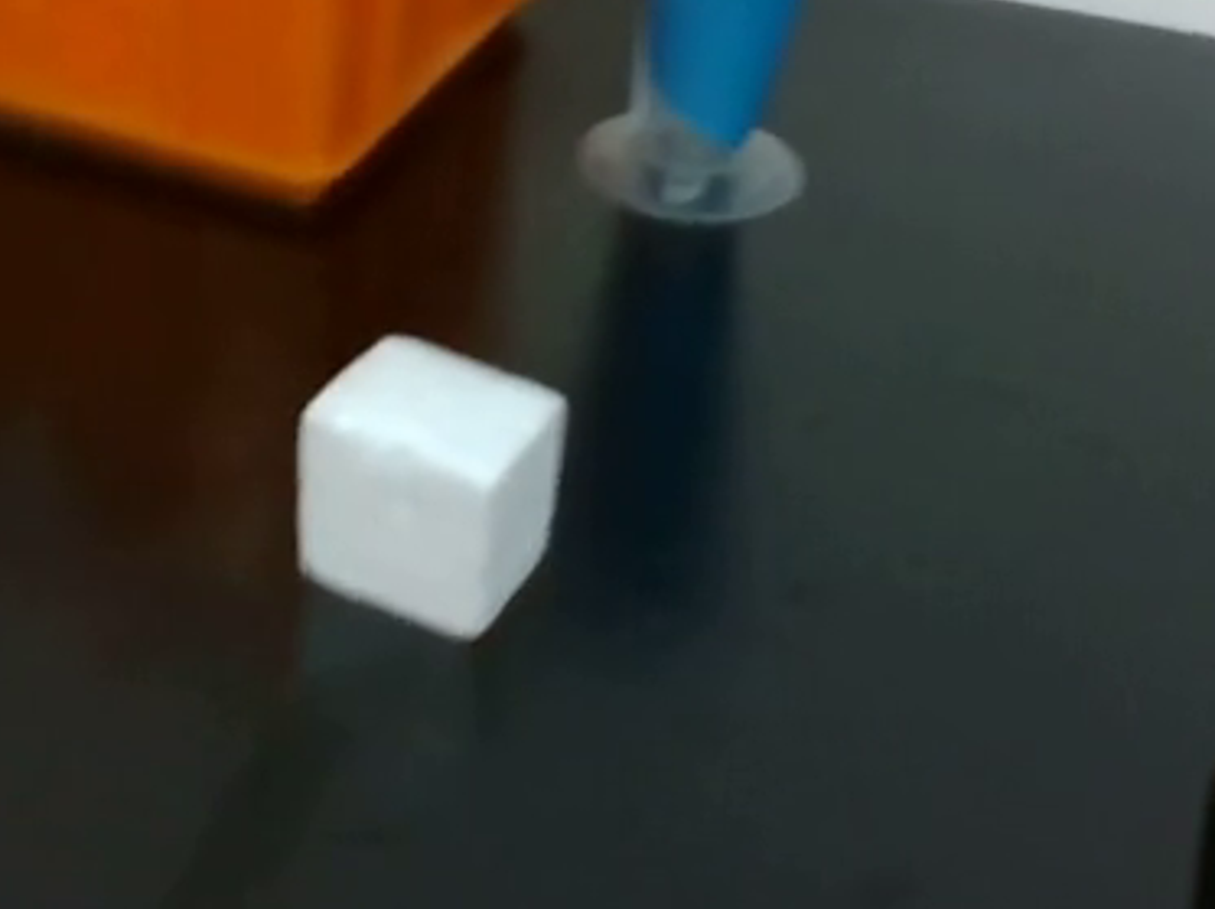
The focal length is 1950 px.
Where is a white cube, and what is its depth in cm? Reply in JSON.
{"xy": [434, 487], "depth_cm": 30.6}
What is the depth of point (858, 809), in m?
0.296
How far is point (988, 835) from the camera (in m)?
0.294
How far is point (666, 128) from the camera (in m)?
0.447
